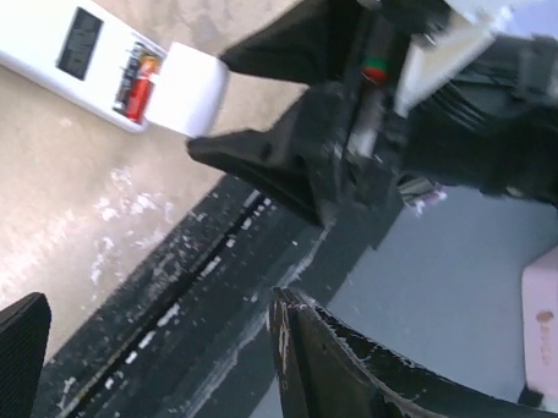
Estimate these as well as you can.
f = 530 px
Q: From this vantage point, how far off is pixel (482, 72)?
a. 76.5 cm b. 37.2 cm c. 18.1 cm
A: c
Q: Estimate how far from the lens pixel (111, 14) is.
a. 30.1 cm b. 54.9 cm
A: a
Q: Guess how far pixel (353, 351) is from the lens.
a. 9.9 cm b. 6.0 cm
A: a
